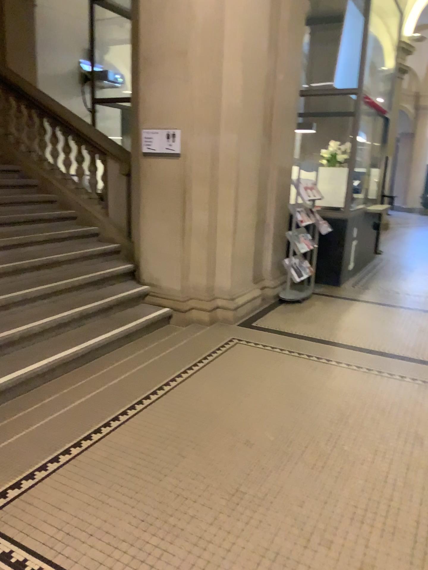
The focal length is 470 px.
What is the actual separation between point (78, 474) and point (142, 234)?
2.70 meters

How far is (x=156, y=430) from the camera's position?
107 inches

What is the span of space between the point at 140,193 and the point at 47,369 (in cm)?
197

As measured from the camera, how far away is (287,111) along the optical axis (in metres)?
4.82

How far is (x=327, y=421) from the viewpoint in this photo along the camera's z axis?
2.92m

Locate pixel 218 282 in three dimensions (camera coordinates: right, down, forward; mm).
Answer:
(53, 40, 4676)

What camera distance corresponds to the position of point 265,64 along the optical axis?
454 cm

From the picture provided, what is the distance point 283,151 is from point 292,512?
3.68 m

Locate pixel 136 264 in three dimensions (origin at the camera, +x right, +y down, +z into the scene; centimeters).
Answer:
(-80, -14, 483)

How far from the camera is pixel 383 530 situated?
2035 mm

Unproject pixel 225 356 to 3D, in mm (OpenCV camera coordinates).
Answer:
(99, 639, 3857)

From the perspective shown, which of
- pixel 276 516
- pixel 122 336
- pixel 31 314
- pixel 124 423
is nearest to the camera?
pixel 276 516

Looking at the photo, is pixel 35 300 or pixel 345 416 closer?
pixel 345 416

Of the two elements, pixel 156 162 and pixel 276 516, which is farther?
pixel 156 162

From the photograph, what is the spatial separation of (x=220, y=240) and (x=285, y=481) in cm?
266

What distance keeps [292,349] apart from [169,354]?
107 centimetres

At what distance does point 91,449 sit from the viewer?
98.0 inches

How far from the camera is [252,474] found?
7.77 feet

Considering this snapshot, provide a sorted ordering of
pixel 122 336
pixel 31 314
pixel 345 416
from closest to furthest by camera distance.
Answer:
pixel 345 416
pixel 31 314
pixel 122 336

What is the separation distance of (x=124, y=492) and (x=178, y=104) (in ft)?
10.9

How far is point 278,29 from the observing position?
452 cm

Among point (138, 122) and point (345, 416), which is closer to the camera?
point (345, 416)

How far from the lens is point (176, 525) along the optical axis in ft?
6.56
